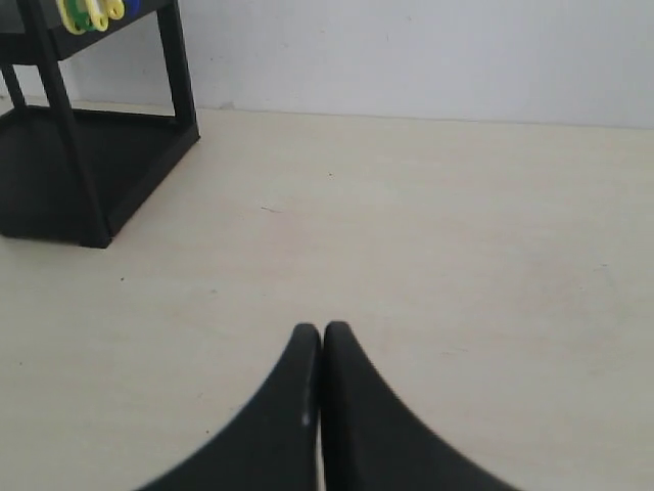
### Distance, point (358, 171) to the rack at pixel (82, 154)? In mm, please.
277 mm.

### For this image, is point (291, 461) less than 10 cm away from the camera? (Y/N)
Y.

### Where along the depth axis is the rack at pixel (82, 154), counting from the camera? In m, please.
0.405 m.

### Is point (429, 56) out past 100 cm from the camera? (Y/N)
N.

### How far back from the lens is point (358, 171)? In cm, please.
55.8 cm.

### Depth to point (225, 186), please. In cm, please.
53.4 cm.

